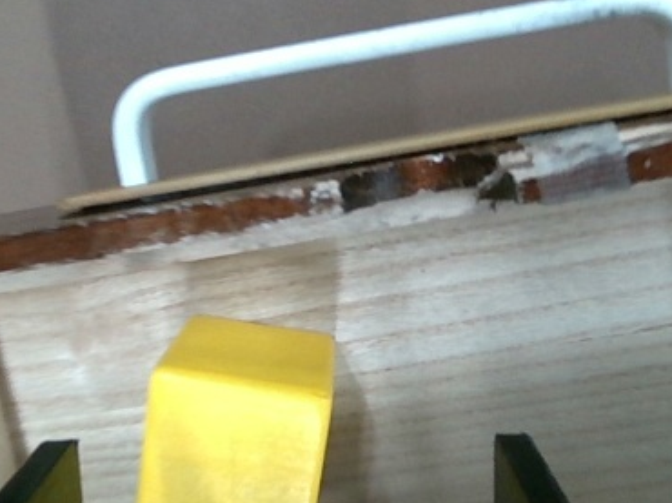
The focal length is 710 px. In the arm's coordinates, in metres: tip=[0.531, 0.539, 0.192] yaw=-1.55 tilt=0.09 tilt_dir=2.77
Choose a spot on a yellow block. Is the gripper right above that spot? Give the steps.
Yellow block: pixel (240, 391)
Going straight down, the gripper lands at: (295, 406)
Offset right in the image ~ -0.015 m
Offset up in the image ~ 0.004 m
Image right, in the arm's axes = (cos(yaw), sin(yaw)) = (cos(-1.55), sin(-1.55)) = (0.021, -1.000)
Image up, in the arm's axes = (-sin(yaw), cos(yaw)) = (1.000, 0.021)
Move = offset right * image right + offset up * image up = -0.015 * (0.021, -1.000) + 0.004 * (1.000, 0.021) = (0.004, 0.015) m
Goal = tip + move = (0.531, 0.539) + (0.004, 0.015) = (0.535, 0.554) m
Distance to move = sqrt(0.004**2 + 0.015**2) = 0.016 m
Lined up (within 0.02 m)? 0.016 < 0.02, so yes
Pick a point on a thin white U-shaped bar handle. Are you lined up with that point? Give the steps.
Thin white U-shaped bar handle: pixel (663, 4)
Going straight down, the gripper lands at: (295, 406)
Offset right in the image ~ 0.097 m
Offset up in the image ~ 0.103 m
Image right, in the arm's axes = (cos(yaw), sin(yaw)) = (cos(-1.55), sin(-1.55)) = (0.021, -1.000)
Image up, in the arm's axes = (-sin(yaw), cos(yaw)) = (1.000, 0.021)
Move = offset right * image right + offset up * image up = 0.097 * (0.021, -1.000) + 0.103 * (1.000, 0.021) = (0.105, -0.095) m
Goal = tip + move = (0.531, 0.539) + (0.105, -0.095) = (0.636, 0.444) m
Distance to move = sqrt(0.105**2 + (-0.095)**2) = 0.142 m
Lined up (within 0.02 m)? 0.142 >= 0.02, so no
